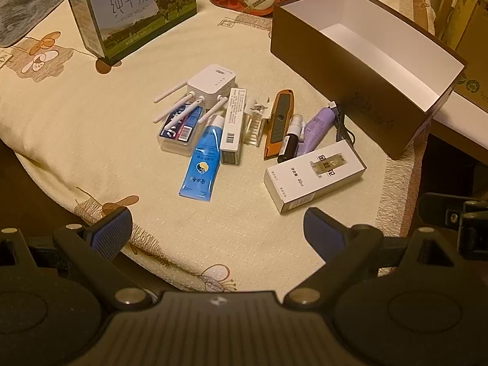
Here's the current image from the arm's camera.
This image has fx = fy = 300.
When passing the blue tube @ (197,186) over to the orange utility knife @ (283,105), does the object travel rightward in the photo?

yes

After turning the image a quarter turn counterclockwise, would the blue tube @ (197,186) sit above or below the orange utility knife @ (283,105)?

below

